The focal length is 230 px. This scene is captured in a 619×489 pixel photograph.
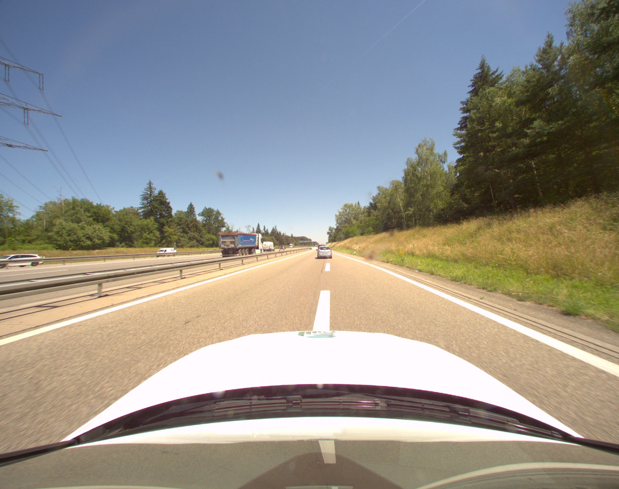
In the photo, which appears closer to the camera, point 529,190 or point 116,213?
point 529,190

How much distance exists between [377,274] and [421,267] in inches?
106

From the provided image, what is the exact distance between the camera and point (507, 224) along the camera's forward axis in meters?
13.1

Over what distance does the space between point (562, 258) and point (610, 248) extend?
1139 millimetres

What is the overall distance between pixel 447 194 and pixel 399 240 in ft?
56.6

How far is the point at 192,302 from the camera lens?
6.42 meters

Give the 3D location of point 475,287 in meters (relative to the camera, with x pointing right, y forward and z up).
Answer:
(5.30, 7.59, -1.44)

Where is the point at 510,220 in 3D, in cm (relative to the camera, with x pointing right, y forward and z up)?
(1179, 1390, 137)

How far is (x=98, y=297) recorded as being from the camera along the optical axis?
7.15 m

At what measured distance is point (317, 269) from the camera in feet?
49.1

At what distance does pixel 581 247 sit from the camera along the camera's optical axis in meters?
7.19

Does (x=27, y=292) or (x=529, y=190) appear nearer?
(x=27, y=292)

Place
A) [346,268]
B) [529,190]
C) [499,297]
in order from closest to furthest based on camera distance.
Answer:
1. [499,297]
2. [346,268]
3. [529,190]

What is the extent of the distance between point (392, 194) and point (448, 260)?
43.0 m

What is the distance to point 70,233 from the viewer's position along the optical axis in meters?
53.9

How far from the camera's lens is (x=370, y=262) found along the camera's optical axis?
20440 mm

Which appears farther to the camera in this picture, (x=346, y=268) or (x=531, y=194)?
(x=531, y=194)

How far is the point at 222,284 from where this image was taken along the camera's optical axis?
9377 mm

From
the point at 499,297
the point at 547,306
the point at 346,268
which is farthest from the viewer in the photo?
the point at 346,268

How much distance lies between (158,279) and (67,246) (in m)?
66.1

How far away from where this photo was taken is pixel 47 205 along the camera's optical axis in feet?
196

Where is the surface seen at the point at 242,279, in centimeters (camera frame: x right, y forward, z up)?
(-332, 1082, -168)

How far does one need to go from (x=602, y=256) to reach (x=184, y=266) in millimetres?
15303
